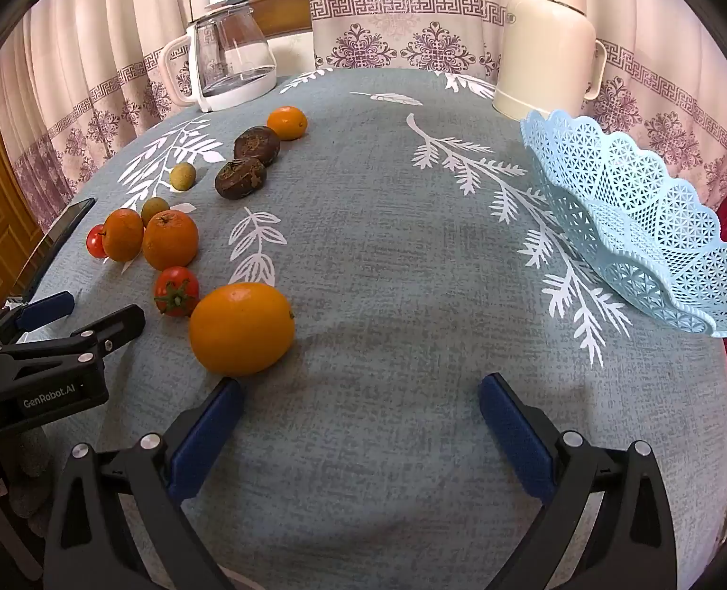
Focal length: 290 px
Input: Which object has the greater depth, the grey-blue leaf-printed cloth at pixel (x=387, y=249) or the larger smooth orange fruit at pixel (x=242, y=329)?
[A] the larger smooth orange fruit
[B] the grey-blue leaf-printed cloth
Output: B
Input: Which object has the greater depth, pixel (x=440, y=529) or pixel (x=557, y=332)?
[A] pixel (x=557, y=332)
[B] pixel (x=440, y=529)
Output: A
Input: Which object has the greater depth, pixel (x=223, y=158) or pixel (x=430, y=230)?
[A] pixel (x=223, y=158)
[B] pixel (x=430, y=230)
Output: A
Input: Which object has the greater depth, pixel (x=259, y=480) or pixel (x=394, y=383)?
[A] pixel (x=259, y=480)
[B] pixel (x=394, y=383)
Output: B
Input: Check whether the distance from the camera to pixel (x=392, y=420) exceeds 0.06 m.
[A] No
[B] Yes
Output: B
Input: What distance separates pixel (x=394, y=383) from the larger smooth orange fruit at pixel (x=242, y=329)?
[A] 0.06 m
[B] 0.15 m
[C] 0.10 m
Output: A
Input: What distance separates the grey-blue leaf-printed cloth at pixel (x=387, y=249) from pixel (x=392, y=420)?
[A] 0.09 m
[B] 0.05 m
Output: A
